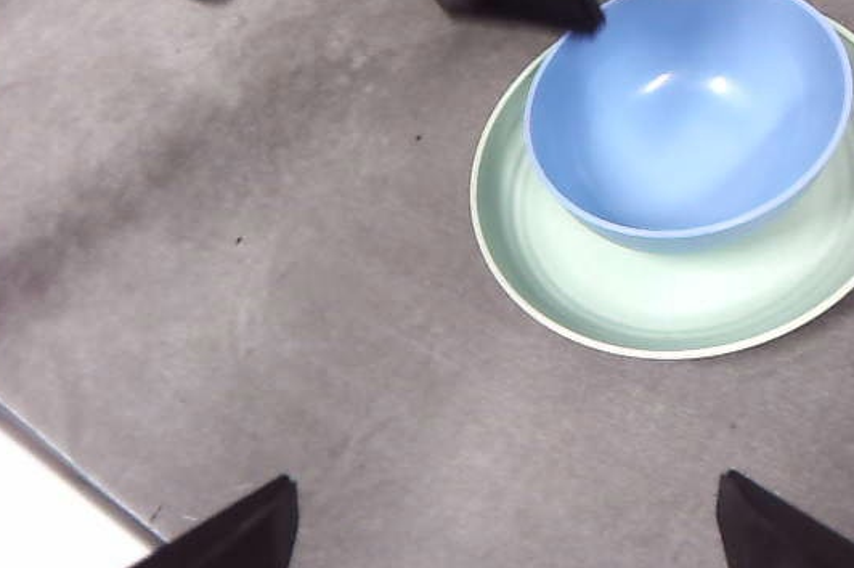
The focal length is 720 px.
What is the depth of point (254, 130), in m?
0.46
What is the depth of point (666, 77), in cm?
37.6
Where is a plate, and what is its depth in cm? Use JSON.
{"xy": [666, 305], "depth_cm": 33.2}
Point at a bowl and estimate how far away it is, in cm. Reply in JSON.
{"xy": [681, 121], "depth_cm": 37.1}
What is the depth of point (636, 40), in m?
0.36
